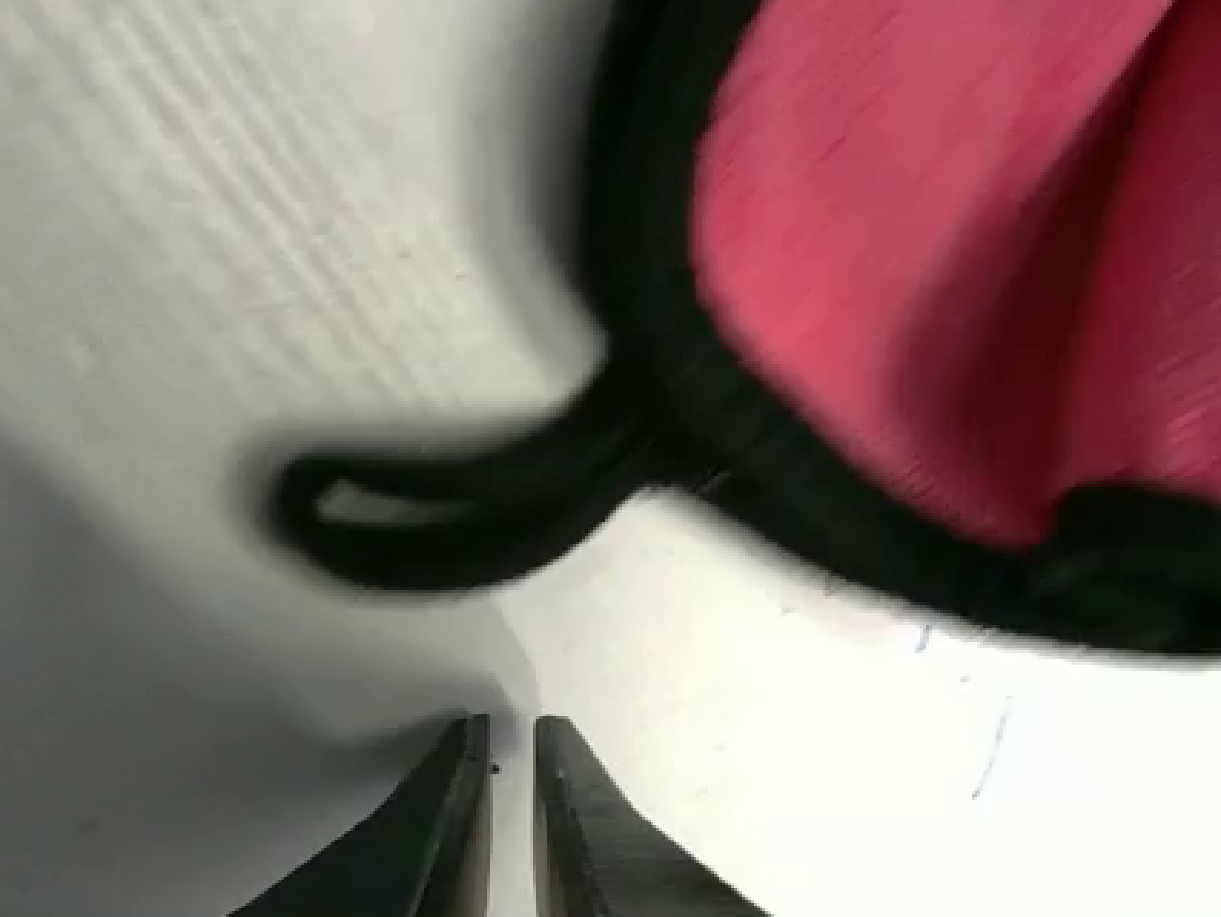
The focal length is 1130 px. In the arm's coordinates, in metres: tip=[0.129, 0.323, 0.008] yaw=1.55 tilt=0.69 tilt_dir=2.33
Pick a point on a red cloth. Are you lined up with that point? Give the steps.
Red cloth: pixel (1041, 173)
Where the gripper would land if it went straight down: (484, 727)
Offset right in the image ≈ 0.069 m
Offset up in the image ≈ 0.070 m
Image right, in the arm's axes = (cos(yaw), sin(yaw)) = (cos(1.55), sin(1.55)) = (0.021, 1.000)
Image up, in the arm's axes = (-sin(yaw), cos(yaw)) = (-1.000, 0.021)
Move = offset right × image right + offset up × image up = 0.069 × (0.021, 1.000) + 0.070 × (-1.000, 0.021) = (-0.069, 0.070) m
New position = tip + move = (0.129, 0.323) + (-0.069, 0.070) = (0.060, 0.393) m
Length of the move = √((-0.069)² + 0.070²) = 0.098 m
Lined up (within 0.02 m)? 0.098 ≥ 0.02, so no
